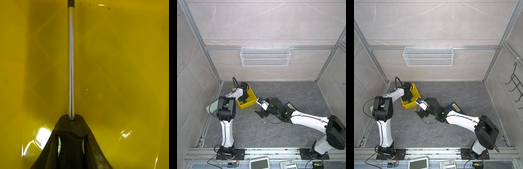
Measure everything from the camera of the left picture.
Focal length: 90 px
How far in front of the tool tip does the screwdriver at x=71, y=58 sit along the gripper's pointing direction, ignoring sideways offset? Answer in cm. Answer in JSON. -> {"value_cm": 2.1}
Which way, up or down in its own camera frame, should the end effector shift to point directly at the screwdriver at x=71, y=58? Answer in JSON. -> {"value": "up"}
